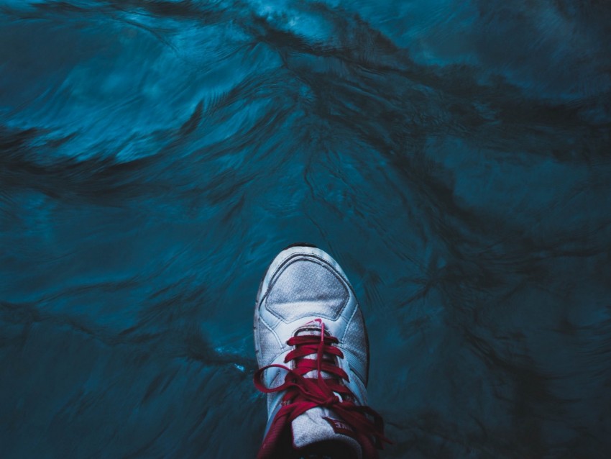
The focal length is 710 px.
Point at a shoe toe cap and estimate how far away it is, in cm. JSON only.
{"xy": [306, 291], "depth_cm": 64.7}
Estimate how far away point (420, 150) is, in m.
0.74
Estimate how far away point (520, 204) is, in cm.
71.3
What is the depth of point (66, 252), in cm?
69.3
